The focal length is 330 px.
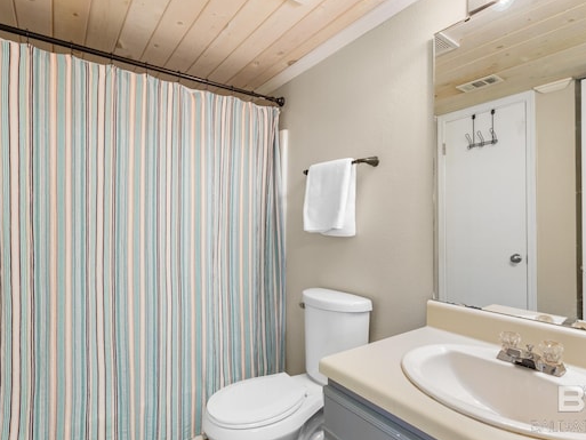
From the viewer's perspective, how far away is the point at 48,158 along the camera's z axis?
1494mm

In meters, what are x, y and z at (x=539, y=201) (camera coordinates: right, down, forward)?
(0.76, -0.06, 0.98)

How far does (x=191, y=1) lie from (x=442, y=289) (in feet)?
5.10

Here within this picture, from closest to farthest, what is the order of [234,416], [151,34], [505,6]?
[505,6], [234,416], [151,34]

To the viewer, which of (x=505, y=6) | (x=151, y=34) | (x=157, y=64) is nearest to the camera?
(x=505, y=6)

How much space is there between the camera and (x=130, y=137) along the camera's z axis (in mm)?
1674

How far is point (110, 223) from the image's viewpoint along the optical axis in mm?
1616

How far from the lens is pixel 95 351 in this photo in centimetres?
157

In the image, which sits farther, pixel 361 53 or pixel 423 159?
pixel 361 53

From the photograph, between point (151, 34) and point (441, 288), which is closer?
point (441, 288)

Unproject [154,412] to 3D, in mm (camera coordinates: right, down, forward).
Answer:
(-691, 968, 1714)

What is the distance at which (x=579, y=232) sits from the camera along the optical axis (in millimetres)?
903

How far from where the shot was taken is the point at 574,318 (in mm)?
908

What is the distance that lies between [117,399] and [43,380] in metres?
0.32

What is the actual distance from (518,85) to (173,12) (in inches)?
55.9

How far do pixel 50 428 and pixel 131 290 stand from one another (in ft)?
2.06

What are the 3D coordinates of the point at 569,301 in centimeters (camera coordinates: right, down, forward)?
(80, 24, 92)

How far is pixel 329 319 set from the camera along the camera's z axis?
1550 millimetres

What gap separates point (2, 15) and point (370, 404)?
7.02ft

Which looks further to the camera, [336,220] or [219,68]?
[219,68]

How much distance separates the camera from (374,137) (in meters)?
1.51

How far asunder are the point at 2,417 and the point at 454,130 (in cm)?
210

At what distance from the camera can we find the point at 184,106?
1817 mm
